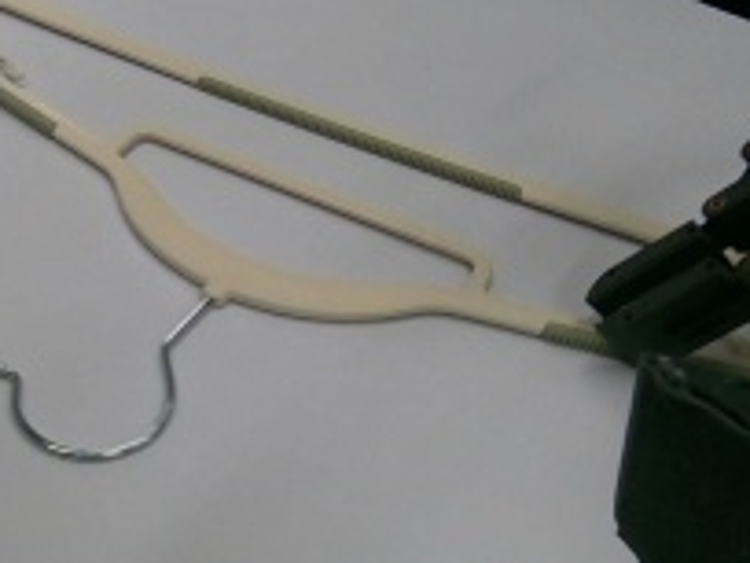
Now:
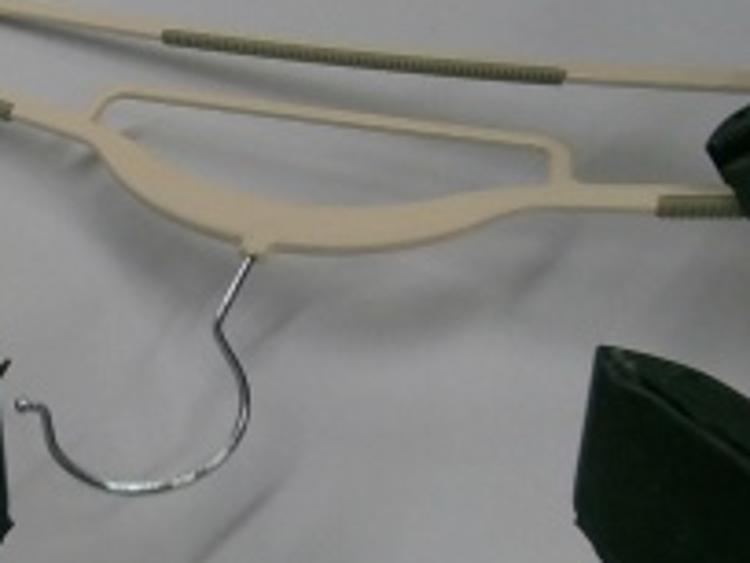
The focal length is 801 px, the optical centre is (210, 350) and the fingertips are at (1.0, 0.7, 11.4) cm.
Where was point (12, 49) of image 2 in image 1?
[71, 66]
